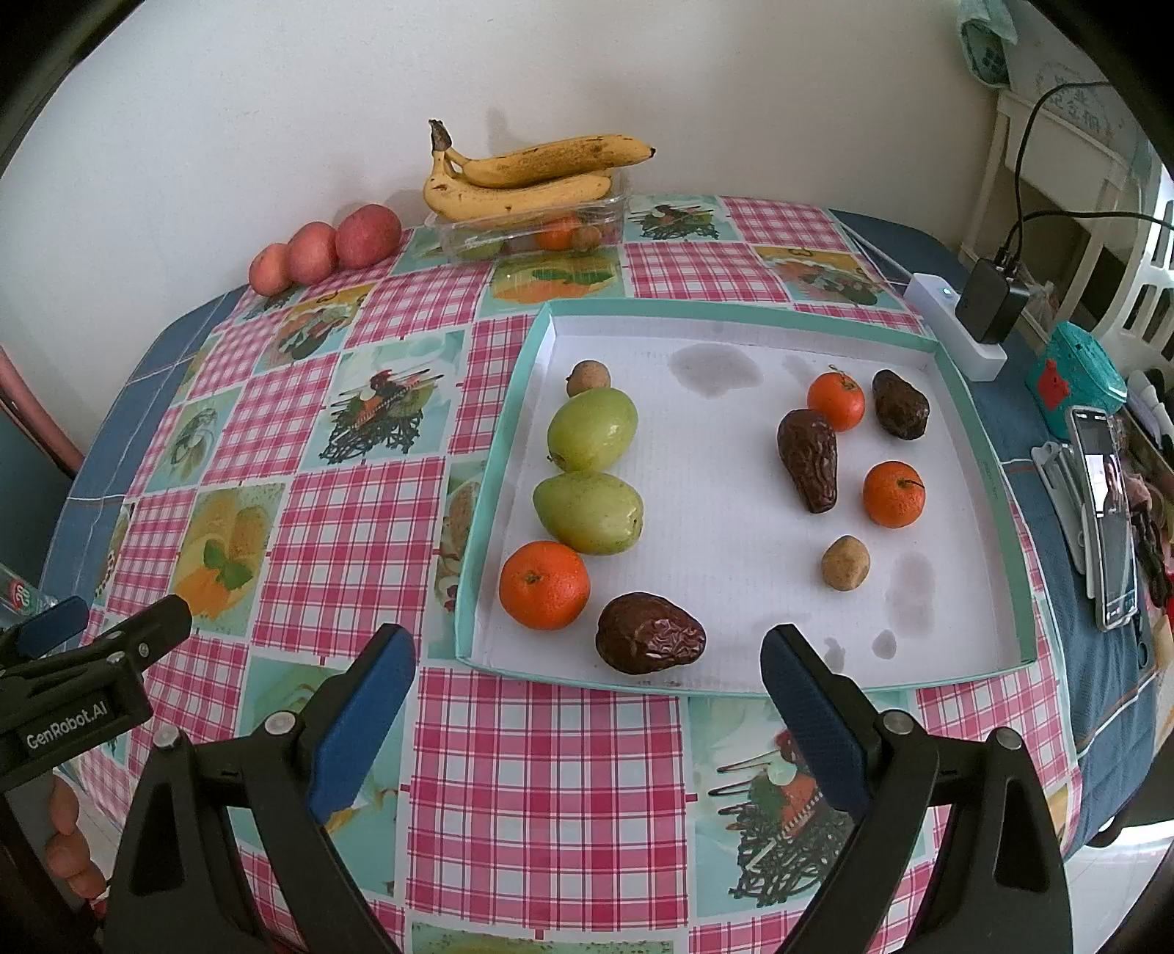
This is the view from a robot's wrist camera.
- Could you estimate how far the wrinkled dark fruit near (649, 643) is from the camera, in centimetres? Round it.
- 17 cm
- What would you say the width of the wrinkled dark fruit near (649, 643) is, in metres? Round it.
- 0.04 m
